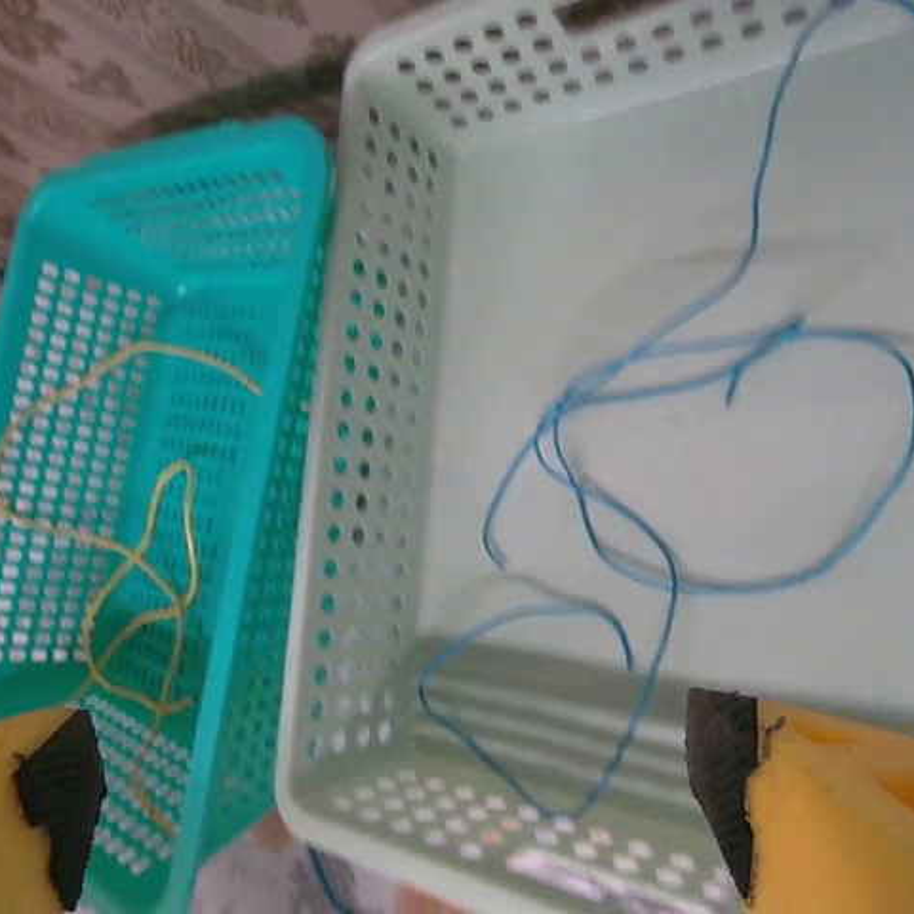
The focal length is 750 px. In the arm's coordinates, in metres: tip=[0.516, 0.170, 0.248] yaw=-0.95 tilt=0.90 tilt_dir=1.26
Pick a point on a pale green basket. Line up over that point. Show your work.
Pale green basket: at (349, 572)
Going straight down, the gripper lands at: (767, 669)
Error right in the picture ≈ -0.151 m
Error up in the picture ≈ 0.042 m
Picture right, in the arm's axes = (cos(yaw), sin(yaw)) = (cos(-0.95), sin(-0.95)) = (0.582, -0.813)
Picture up, in the arm's axes = (-sin(yaw), cos(yaw)) = (0.813, 0.582)
Move = error right · picture right + error up · picture up = -0.151 · (0.582, -0.813) + 0.042 · (0.813, 0.582) = (-0.054, 0.147) m
New position = tip + move = (0.516, 0.170) + (-0.054, 0.147) = (0.462, 0.317) m
Length of the move = √((-0.054)² + 0.147²) = 0.157 m
Lined up to begin with (within 0.02 m)? 0.157 ≥ 0.02, so no
